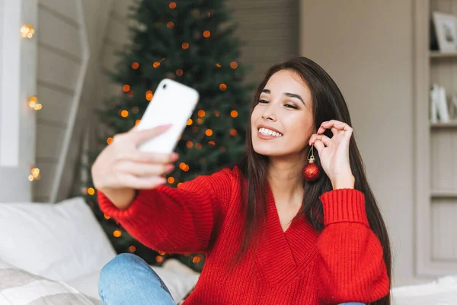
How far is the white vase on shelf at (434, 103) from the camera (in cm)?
357.0
